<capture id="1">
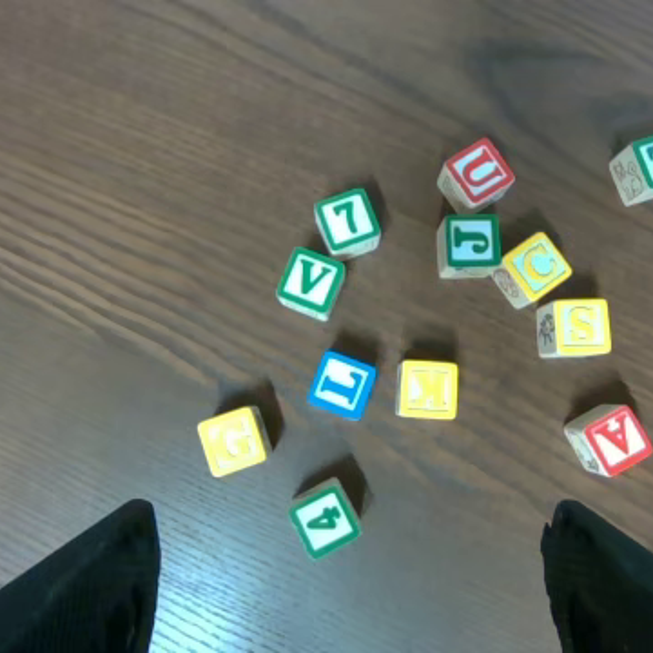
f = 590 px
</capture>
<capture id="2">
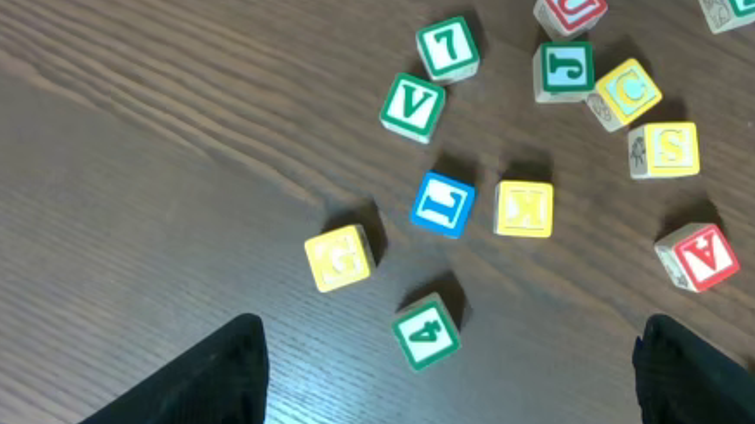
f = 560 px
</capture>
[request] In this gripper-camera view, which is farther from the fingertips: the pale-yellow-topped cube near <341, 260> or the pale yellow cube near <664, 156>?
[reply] pale yellow cube
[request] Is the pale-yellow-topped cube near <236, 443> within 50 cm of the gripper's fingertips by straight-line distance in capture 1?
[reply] Yes
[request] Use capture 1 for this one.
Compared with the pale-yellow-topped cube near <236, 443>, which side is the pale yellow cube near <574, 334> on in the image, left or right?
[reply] right
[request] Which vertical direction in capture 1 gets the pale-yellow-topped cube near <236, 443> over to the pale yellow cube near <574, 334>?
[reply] up
